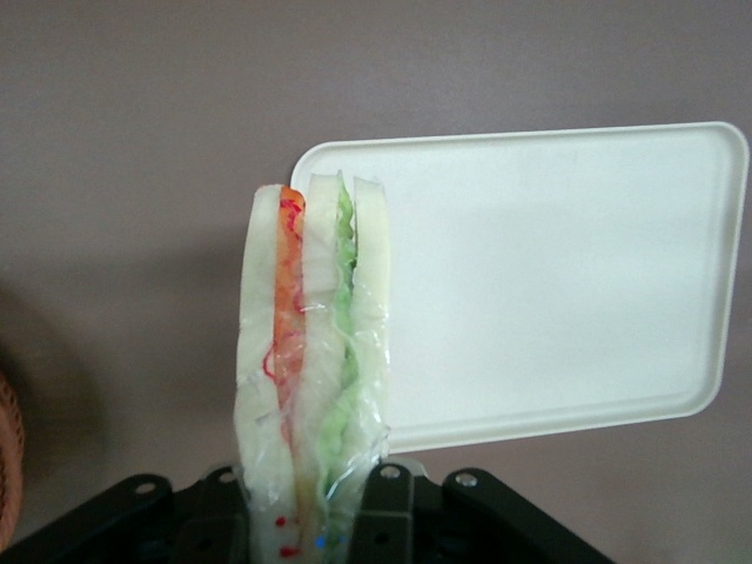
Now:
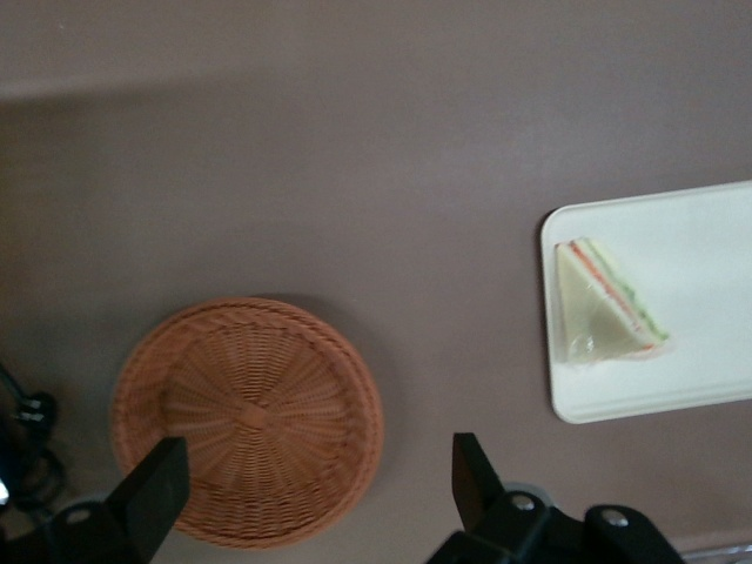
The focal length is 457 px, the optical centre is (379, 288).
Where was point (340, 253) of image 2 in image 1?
out of view
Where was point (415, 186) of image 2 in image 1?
[87, 101]
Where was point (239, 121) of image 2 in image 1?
out of view
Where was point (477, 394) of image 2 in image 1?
[206, 418]
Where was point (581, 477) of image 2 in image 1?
hidden
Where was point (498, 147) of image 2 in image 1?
[222, 49]
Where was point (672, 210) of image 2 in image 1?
[490, 169]
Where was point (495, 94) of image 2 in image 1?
out of view
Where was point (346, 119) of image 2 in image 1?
out of view
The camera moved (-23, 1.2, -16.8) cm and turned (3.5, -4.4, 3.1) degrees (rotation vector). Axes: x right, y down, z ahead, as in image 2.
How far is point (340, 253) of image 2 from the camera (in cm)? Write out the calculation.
Match in image 1: out of view, so can't triangulate
Estimated depth ≈ 52.3 cm
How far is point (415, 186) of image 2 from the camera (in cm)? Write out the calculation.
Match in image 1: (87, 101)
Lens distortion: small
Corrected for the turn = (87, 101) rotated by (-3.5, 4.4, -3.1) degrees = (131, 154)
Parallax in x = 131 - 415 = -284 px
Pixels from centre = 131 - 379 = -248 px
Depth = (focal length * move right - pixels from centre * move ahead) / parallax = (457 * (-23) - (-248) * (-16.8)) / (-284) = (-10511 - 4166.4) / (-284) = -14677.4 / (-284) = 51.7 cm
